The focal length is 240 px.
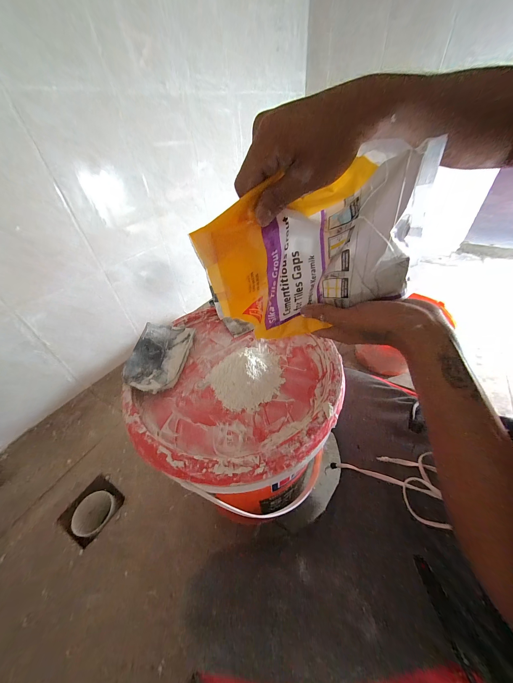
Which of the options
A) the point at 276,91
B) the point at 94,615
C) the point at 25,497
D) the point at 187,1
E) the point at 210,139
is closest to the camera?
the point at 94,615

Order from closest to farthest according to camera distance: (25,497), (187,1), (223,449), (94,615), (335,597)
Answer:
(223,449) → (335,597) → (94,615) → (25,497) → (187,1)

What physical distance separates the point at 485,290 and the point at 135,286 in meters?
1.73

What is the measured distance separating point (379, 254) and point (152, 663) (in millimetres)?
706

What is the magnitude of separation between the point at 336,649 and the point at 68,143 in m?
1.07

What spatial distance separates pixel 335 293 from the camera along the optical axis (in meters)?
0.26

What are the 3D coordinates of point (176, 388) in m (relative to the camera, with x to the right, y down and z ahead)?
(-0.111, 0.065, 0.329)

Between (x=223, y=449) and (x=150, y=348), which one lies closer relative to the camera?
(x=223, y=449)

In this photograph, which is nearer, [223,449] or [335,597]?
[223,449]

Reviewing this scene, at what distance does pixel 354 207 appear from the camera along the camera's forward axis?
7.92 inches

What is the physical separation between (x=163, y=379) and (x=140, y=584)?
1.493 feet

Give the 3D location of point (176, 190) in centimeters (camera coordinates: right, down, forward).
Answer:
(-28.7, -54.4, 85.2)

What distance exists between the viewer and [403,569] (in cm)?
31.1

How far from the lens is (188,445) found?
268mm

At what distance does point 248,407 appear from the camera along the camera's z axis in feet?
0.98

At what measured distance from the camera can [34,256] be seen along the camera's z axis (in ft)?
2.00

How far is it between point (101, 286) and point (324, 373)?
0.77 metres

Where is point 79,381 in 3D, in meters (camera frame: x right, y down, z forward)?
(-0.604, 0.136, 0.810)

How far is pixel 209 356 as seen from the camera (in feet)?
1.21

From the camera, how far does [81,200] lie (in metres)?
0.65

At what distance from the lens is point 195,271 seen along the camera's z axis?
1.05 metres

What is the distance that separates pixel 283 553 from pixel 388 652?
13.8 centimetres

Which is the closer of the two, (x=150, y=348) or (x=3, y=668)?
(x=150, y=348)
